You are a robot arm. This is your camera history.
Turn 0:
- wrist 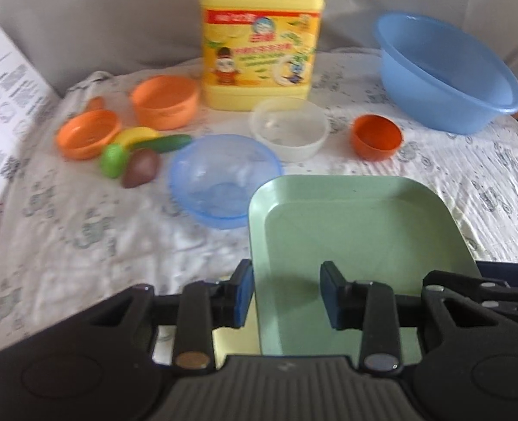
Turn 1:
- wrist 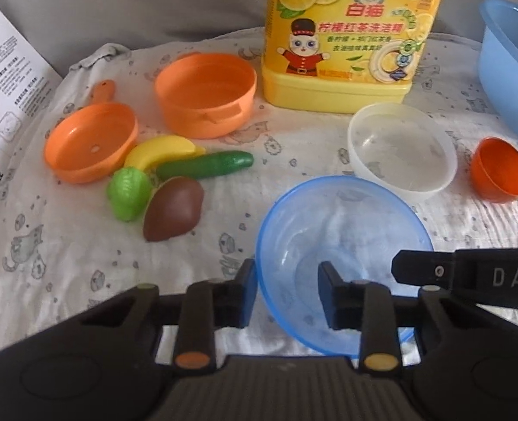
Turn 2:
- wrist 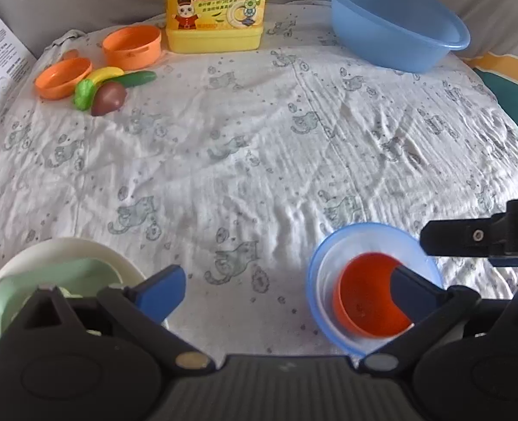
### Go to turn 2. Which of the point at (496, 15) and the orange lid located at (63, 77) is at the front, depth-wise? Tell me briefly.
The orange lid located at (63, 77) is closer to the camera.

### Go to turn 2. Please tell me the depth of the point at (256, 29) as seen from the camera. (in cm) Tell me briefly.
About 42.5 centimeters.

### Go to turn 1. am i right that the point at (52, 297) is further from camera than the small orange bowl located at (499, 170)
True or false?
False

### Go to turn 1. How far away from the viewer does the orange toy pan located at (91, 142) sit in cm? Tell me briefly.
About 26.6 centimeters.

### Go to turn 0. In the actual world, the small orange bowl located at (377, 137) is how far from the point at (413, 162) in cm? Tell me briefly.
That's roughly 6.0 centimeters.

